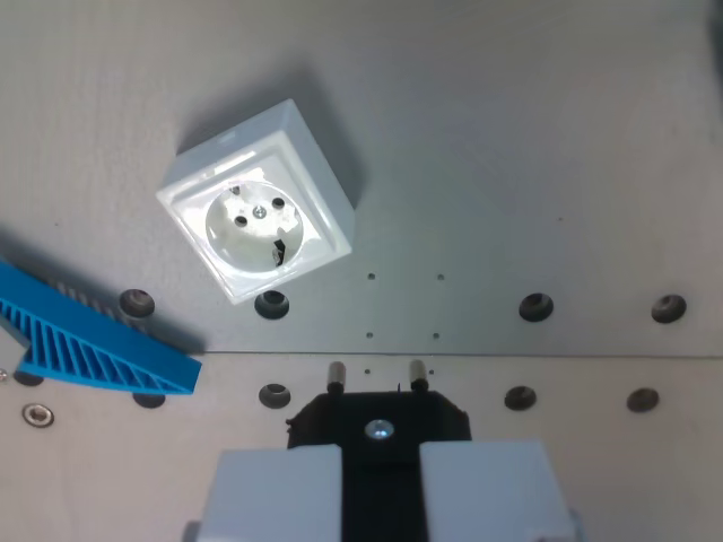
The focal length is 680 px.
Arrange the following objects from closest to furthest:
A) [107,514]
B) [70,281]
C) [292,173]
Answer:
[292,173] → [70,281] → [107,514]

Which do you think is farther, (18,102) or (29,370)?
(29,370)

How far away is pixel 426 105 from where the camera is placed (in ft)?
1.016

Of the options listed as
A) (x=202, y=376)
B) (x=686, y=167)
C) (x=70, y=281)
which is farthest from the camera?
(x=202, y=376)

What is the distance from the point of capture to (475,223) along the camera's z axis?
0.339 m

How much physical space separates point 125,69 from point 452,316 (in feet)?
0.650

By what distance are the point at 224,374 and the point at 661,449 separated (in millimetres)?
264

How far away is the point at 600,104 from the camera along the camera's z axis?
0.311 meters

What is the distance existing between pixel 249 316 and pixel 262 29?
0.145 m

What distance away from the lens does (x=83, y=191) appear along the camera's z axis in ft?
1.080

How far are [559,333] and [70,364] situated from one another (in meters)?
0.253

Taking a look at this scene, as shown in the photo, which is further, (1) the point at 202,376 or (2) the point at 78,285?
(1) the point at 202,376

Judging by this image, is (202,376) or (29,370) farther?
(202,376)

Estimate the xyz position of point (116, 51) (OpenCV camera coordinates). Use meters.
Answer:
(-0.102, -0.103, 0.296)

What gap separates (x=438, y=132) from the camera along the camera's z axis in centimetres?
31.6

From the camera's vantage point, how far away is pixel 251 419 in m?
0.402

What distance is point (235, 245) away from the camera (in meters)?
0.299

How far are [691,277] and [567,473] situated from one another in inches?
5.72

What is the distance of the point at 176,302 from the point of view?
36.1 centimetres

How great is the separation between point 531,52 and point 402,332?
15.4 centimetres

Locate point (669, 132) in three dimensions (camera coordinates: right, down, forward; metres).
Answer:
(0.144, -0.073, 0.318)

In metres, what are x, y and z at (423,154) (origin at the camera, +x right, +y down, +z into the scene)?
(0.031, -0.064, 0.321)

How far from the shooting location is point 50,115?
31.1 centimetres
